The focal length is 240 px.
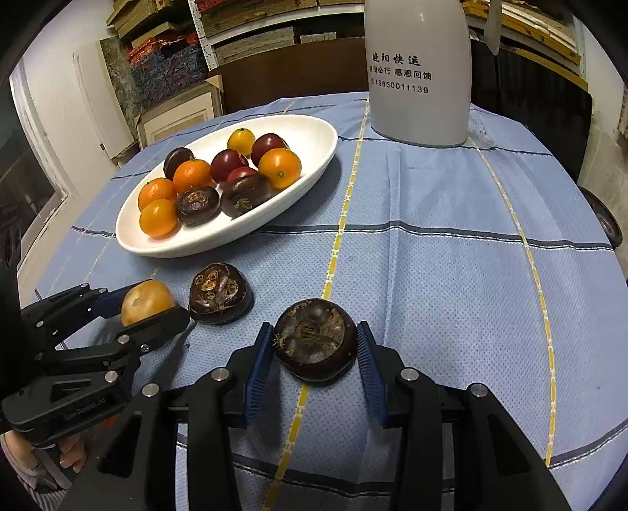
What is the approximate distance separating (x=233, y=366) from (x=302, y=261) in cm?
9.5

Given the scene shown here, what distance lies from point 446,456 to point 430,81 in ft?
1.023

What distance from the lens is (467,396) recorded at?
6.1cm

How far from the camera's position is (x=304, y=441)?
0.317ft

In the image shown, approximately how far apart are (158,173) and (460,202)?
1.184 feet

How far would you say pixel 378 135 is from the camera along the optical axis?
274 millimetres

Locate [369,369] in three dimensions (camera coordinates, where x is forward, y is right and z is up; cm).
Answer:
(9.2, 2.2, -4.2)

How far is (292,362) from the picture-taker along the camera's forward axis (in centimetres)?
10.7

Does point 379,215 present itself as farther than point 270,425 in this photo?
Yes

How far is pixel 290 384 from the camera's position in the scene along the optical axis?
11.7 centimetres

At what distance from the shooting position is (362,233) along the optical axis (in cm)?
17.2

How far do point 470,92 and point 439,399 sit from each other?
0.328 meters

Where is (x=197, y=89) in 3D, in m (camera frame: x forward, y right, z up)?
(0.830, -0.578, 0.871)

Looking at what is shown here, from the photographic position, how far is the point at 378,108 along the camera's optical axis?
24.9 cm

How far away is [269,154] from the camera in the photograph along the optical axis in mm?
185

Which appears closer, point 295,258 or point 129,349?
point 129,349

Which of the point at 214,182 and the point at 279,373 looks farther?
the point at 214,182
